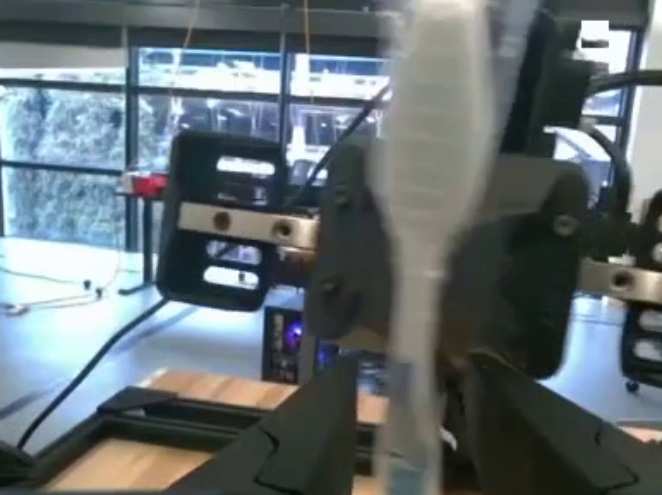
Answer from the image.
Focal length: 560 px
Distance from the claw tips to the wrapped toothbrush located at column 434, row 170 is estimated at 41mm.
